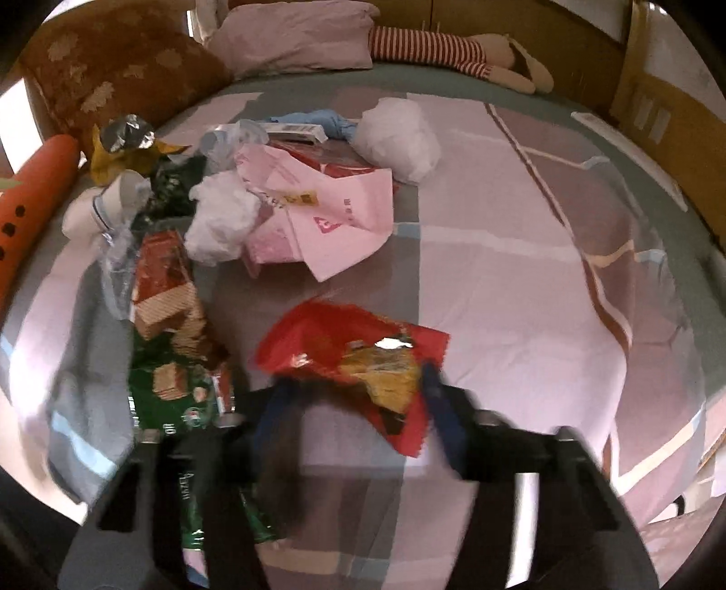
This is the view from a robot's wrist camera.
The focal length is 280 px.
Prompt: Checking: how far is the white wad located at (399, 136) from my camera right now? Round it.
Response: 0.19 m.

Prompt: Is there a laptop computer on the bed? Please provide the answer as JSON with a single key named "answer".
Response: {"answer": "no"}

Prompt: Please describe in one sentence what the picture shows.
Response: A dark gripper is positioned at a red wrapper above a plaid-covered bed, where assorted crumpled wrappers and other litter lie on the left, with pillows and a striped doll-like figure in the background.

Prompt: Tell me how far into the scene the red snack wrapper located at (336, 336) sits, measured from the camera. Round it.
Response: 0.11 m.

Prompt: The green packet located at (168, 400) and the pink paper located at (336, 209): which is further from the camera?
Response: The pink paper.

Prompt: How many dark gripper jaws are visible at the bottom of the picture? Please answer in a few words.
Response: Two gripper jaws.

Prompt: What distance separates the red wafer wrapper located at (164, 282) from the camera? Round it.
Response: 0.09 m.

